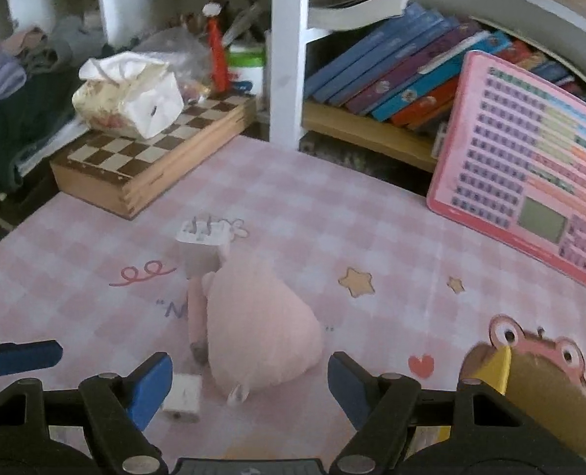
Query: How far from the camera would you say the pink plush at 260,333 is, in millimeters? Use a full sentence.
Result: The pink plush at 260,333 is at a depth of 224 mm.
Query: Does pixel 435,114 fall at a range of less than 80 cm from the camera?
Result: Yes
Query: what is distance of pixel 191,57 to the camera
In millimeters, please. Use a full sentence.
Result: Pixel 191,57 appears at a camera distance of 503 mm.
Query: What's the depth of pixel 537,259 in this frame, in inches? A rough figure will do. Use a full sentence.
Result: Along the camera's viewing axis, pixel 537,259 is 16 in out.
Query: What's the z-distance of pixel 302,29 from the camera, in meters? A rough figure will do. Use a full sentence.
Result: Along the camera's viewing axis, pixel 302,29 is 0.40 m out.
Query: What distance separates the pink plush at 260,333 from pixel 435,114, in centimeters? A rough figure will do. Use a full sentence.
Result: The direct distance between the pink plush at 260,333 and pixel 435,114 works out to 40 cm.
